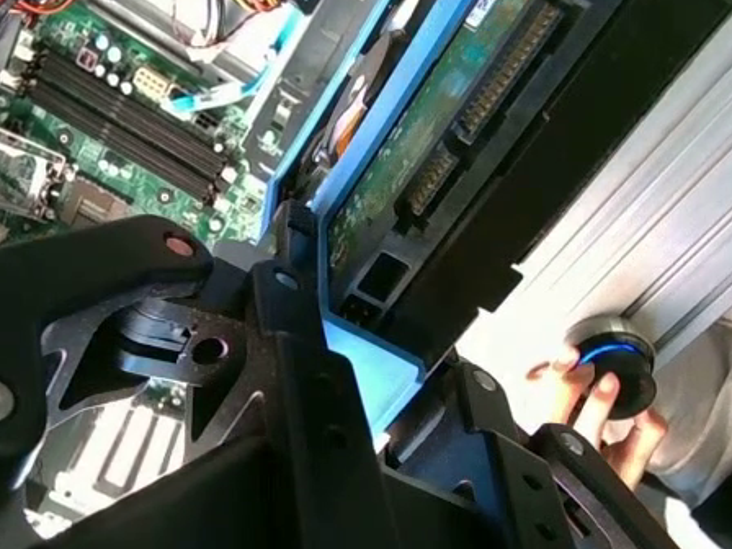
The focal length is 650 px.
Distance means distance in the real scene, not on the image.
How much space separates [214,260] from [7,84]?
340 mm

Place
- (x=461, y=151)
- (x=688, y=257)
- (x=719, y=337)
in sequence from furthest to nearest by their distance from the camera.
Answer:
(x=719, y=337), (x=688, y=257), (x=461, y=151)

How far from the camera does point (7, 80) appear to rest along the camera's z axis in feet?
1.238

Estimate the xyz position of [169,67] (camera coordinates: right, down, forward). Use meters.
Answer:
(-0.121, -0.127, 0.396)

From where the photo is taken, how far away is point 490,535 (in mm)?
88

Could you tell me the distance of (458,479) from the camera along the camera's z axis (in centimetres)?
10.7

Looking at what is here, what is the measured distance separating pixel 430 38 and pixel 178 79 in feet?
0.999

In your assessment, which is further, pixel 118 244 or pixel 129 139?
pixel 129 139

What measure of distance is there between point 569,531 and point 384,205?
0.223ft

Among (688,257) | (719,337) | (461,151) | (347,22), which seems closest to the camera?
(461,151)

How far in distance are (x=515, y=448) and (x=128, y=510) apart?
0.064m

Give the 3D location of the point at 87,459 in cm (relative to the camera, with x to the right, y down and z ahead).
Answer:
(-19.6, 13.1, 43.1)

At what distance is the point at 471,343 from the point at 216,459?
448mm

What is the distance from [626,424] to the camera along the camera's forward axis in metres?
0.501

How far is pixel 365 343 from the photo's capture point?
0.128 m

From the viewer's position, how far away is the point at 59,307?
81 millimetres

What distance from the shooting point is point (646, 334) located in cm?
50.7

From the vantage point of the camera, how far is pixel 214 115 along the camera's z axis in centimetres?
40.8

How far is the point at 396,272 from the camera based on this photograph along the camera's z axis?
0.131 metres

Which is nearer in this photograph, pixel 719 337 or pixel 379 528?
pixel 379 528

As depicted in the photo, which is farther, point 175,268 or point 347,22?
point 347,22

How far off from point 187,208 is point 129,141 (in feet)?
0.188

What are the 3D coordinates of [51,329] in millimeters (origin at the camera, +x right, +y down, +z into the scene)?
(-41, 7, 80)
